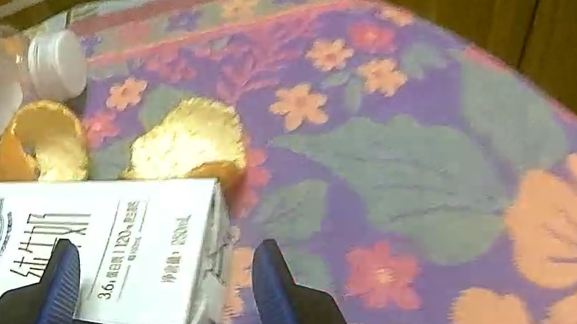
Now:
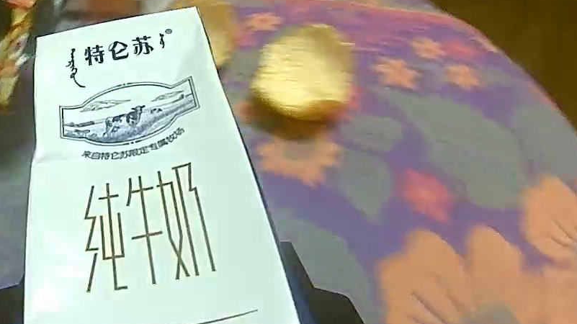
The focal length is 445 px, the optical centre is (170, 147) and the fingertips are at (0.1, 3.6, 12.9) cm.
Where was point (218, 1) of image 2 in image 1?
[56, 103]
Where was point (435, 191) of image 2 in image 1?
[390, 268]
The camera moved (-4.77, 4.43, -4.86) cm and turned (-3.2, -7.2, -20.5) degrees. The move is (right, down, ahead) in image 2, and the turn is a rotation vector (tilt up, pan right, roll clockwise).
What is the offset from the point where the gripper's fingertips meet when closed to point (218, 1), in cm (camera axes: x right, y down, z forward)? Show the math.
Same point in image 1: (56, 103)
Lens distortion: small
Corrected for the turn = (56, 103) rotated by (3.2, 7.2, 20.5) degrees = (139, 52)
Shift in x = 139 - 218 = -79 px
Pixels from centre = 139 - 170 = -31 px
Depth = (focal length * move right - pixels from centre * move ahead) / shift = (445 * (-4.77) - (-31) * (-4.86)) / (-79) = (-2122.65 - 150.66) / (-79) = -2273.31 / (-79) = 28.8 cm
Right of the camera: about 3.3 cm
Down from the camera: about -9.8 cm
From the fingertips = (right, down, depth) - fingertips = (3.3, -9.8, 28.8) - (0.1, 3.6, 12.9) = (3.2, -13.4, 15.9) cm
Between the fingers? no
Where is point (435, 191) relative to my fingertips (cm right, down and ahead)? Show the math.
Same point in image 1: (390, 268)
Lens distortion: too large to triangulate
Estimated depth: about 18.6 cm
Right of the camera: about 12.8 cm
Down from the camera: about 2.1 cm
From the fingertips = (right, down, depth) - fingertips = (12.8, 2.1, 18.6) - (0.1, 3.6, 12.9) = (12.7, -1.5, 5.7) cm
Between the fingers? no
